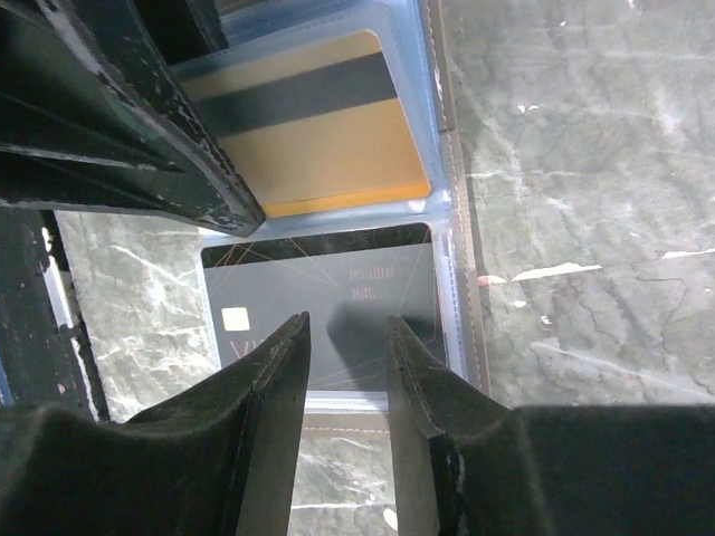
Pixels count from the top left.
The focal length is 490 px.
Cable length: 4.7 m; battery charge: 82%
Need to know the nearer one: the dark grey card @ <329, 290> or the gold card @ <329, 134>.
the gold card
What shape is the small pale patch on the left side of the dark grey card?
It is roughly square.
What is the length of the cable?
4.7 m
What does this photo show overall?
A close view down onto a grey marbled surface, where two cards sit in the clear pockets of a holder. Dark gripper fingers come in from the bottom edge, and a black, worn-looking object covers part of the upper left.
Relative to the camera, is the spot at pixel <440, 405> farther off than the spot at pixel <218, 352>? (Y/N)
N
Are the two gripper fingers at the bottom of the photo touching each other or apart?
Apart
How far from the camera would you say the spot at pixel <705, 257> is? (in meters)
0.129 m
